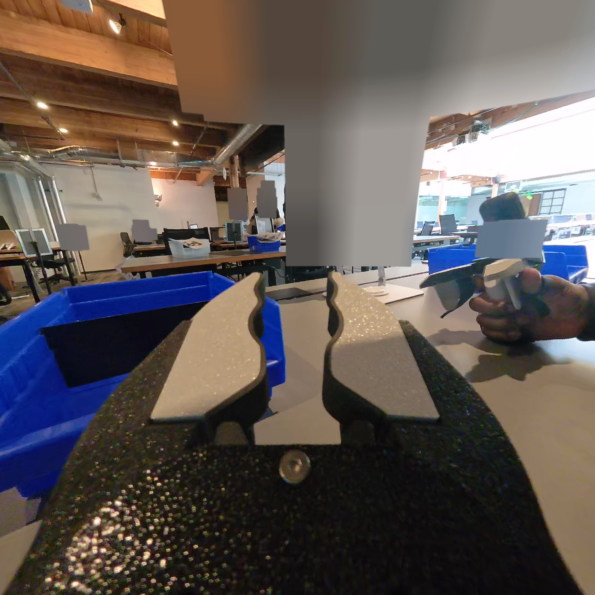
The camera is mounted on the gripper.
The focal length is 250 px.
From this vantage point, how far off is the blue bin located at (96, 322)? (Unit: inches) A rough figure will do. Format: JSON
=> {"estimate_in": 11}
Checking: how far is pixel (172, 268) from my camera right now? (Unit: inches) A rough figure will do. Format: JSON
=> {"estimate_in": 66}
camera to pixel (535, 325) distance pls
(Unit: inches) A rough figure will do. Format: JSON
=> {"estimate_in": 13}
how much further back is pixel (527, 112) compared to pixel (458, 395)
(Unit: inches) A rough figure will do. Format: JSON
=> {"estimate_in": 188}
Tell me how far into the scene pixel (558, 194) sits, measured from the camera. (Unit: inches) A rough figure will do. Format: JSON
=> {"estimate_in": 190}
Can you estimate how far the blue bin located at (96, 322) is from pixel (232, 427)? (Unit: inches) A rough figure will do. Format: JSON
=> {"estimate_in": 12}
